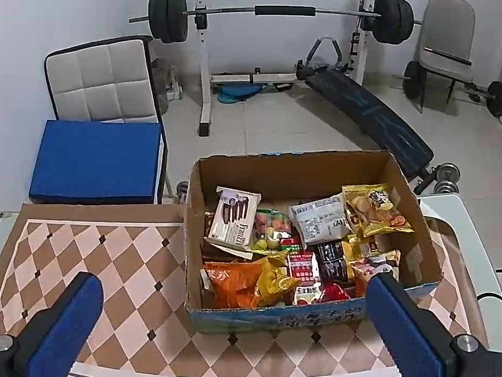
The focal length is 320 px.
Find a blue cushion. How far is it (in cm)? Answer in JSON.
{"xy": [96, 161], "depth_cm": 99.5}
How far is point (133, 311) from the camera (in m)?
0.456
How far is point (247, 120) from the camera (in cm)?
202.9
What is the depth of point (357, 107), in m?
1.757
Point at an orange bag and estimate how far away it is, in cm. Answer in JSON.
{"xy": [233, 283], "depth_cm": 40.4}
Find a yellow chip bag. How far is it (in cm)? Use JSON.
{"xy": [375, 209], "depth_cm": 46.3}
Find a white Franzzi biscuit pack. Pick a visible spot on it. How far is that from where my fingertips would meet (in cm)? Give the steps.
Where the fingertips would meet: pixel (231, 263), depth ≈ 13.1 cm
White Franzzi biscuit pack: pixel (233, 224), depth ≈ 49.9 cm
Ahead = object depth - fingertip depth = 49.9 - 13.1 = 36.8 cm
Right of the fingertips ≈ 0.2 cm
Down from the fingertips ≈ 3.5 cm
Total distance = √(ahead² + right² + down²) = √(36.8² + 0.2² + 3.5²) = 37.0 cm
